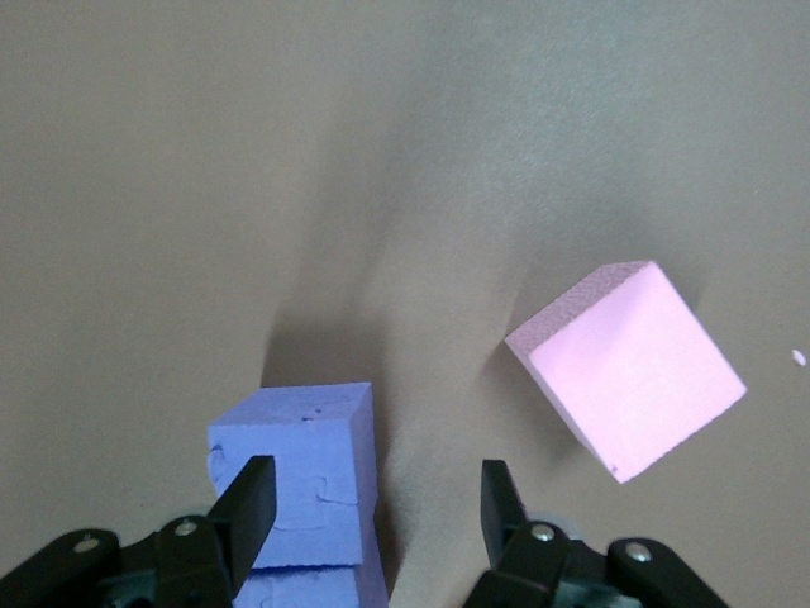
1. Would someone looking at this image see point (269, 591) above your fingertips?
no
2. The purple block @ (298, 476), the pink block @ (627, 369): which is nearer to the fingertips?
purple block
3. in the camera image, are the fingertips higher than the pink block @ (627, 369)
no
